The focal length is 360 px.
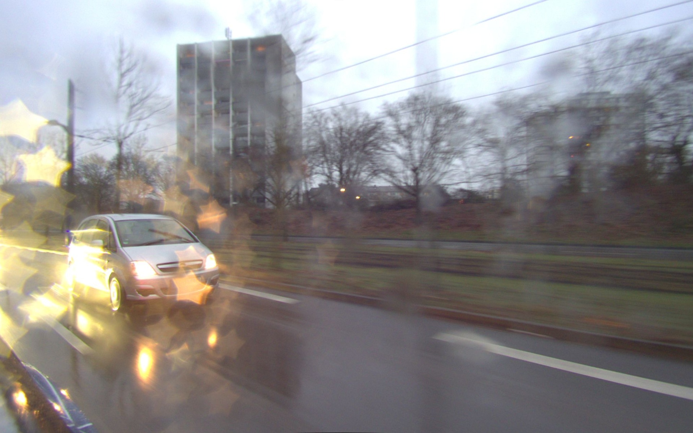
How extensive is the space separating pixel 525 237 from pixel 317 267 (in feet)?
60.2

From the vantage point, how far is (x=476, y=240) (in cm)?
2358

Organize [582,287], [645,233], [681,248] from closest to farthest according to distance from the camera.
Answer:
[582,287] < [681,248] < [645,233]

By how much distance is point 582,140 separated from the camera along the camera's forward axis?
85.0 feet

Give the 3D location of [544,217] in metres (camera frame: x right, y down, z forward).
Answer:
(14.24, 0.15, 25.23)

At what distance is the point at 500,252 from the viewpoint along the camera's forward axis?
15.3 metres

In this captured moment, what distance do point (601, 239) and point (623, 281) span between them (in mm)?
16884

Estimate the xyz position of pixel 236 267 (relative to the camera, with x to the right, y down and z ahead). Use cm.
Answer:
(-289, 141, 997)

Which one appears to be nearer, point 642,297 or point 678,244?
point 642,297

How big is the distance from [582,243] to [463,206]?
11685 mm

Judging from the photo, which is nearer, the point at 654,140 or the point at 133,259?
the point at 133,259

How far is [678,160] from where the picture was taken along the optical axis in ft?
90.3

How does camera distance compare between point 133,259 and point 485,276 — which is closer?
point 133,259

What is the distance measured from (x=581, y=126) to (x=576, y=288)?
2029 cm

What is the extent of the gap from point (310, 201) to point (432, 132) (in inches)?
1221

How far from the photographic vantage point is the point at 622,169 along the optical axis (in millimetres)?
26903

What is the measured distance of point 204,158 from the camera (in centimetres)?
2856

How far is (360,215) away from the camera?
1386 inches

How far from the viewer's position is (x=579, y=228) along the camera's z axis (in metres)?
22.8

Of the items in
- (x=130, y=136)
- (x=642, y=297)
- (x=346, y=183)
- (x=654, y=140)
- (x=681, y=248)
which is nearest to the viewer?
(x=642, y=297)

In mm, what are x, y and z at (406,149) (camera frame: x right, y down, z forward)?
(5501, -5417, 30298)

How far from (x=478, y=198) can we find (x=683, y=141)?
15.1 meters

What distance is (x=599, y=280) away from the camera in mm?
7279
